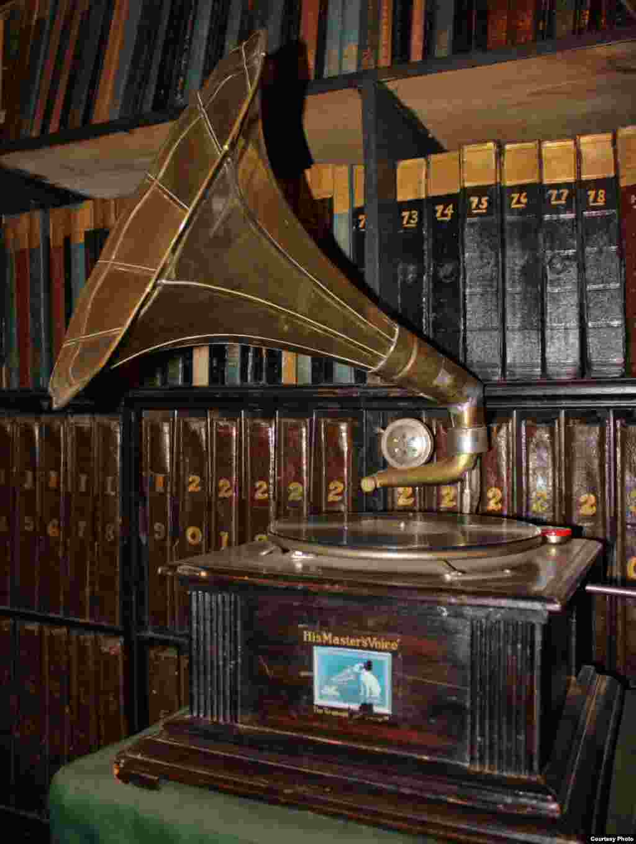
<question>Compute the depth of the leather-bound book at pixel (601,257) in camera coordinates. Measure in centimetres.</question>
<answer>137.4 centimetres.</answer>
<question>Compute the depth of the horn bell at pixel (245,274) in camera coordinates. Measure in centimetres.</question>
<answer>118.2 centimetres.</answer>
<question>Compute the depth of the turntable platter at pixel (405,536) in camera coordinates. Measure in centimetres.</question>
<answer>120.6 centimetres.</answer>
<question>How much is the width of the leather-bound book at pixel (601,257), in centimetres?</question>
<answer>4.5 centimetres.</answer>
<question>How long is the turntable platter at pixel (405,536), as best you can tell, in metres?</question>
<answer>0.288 metres.</answer>
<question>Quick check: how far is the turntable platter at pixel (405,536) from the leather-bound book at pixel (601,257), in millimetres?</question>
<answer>441 millimetres.</answer>
